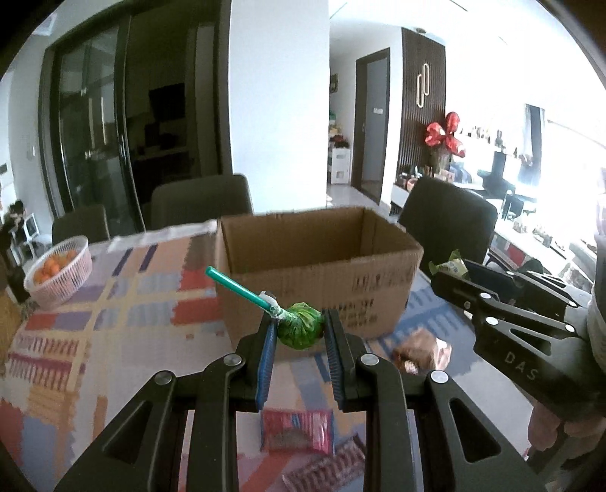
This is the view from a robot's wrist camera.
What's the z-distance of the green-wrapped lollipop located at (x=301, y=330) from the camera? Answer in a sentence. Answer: The green-wrapped lollipop located at (x=301, y=330) is at a depth of 0.111 m.
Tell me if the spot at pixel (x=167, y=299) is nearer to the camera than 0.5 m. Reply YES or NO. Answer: YES.
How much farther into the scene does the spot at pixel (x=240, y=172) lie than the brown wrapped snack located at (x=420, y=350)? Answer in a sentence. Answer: The camera's distance to the spot at pixel (x=240, y=172) is greater than its distance to the brown wrapped snack located at (x=420, y=350) by 1.040 m.
